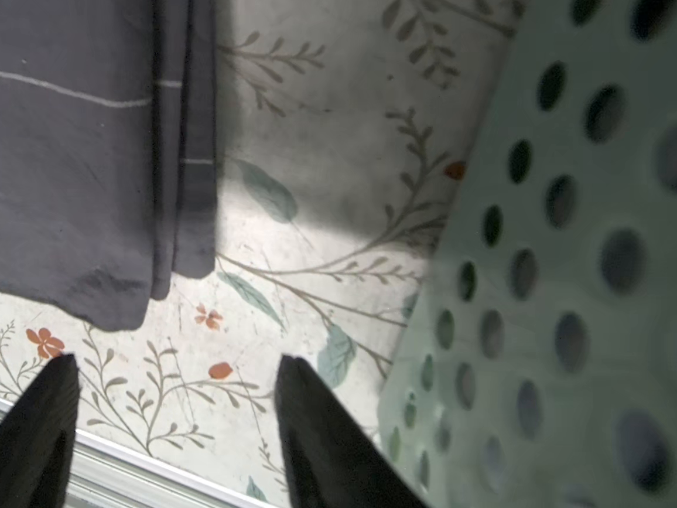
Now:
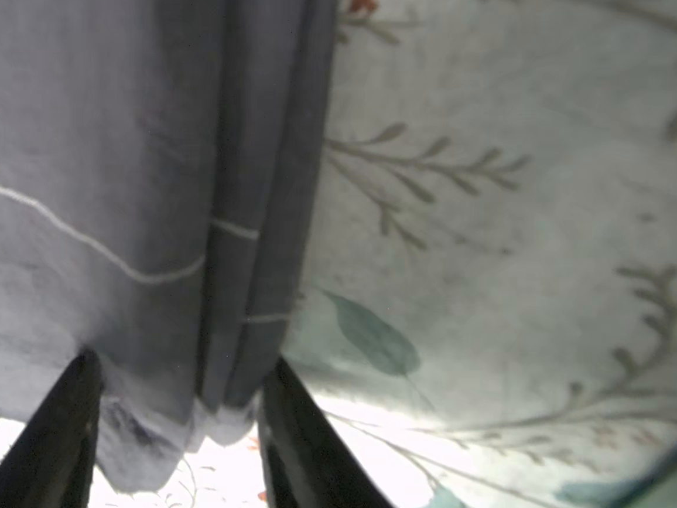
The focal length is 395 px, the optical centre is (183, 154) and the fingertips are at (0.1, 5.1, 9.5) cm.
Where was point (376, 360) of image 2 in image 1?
[271, 211]
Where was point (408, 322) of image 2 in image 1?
[284, 174]
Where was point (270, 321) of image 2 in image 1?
[198, 164]
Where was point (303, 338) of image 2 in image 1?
[225, 201]
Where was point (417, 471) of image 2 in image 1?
[314, 312]
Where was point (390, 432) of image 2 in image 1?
[290, 277]
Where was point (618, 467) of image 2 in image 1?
[427, 274]
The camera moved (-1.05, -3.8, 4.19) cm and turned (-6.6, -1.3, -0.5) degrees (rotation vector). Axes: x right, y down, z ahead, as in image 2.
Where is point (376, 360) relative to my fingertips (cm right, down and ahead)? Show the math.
Match in image 1: (271, 211)
Lens distortion: small
Without the rotation = (271, 211) rotated by (6.6, 1.3, 0.5) degrees = (279, 166)
Disparity in y = 166 − 360 = -194 px
Pixels from centre = 166 − 154 = 12 px
Depth = (focal length × move down − pixels from centre × move ahead) / disparity = (395 × (-3.8) − 12 × 4.19) / (-194) = (-1501 − 50.28) / (-194) = -1551.28 / (-194) = 8.0 cm
Right of the camera ≈ 3.9 cm
Down from the camera ≈ 3.9 cm
From the fingertips = (right, down, depth) − fingertips = (3.9, 3.9, 8.0) − (0.1, 5.1, 9.5) = (3.8, -1.2, -1.5) cm
Is that point where the fingertips would close? maybe
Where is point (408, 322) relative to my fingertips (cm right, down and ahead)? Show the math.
Match in image 1: (284, 174)
Lens distortion: small
Without the rotation = (284, 174) rotated by (6.6, 1.3, 0.5) degrees = (294, 129)
Disparity in y = 129 − 322 = -193 px
Pixels from centre = 129 − 154 = -25 px
Depth = (focal length × move down − pixels from centre × move ahead) / disparity = (395 × (-3.8) − (-25) × 4.19) / (-193) = (-1501 − (-104.75)) / (-193) = -1396.25 / (-193) = 7.2 cm
Right of the camera ≈ 4.1 cm
Down from the camera ≈ 2.9 cm
From the fingertips = (right, down, depth) − fingertips = (4.1, 2.9, 7.2) − (0.1, 5.1, 9.5) = (4.0, -2.2, -2.3) cm
Is that point where the fingertips would close? no
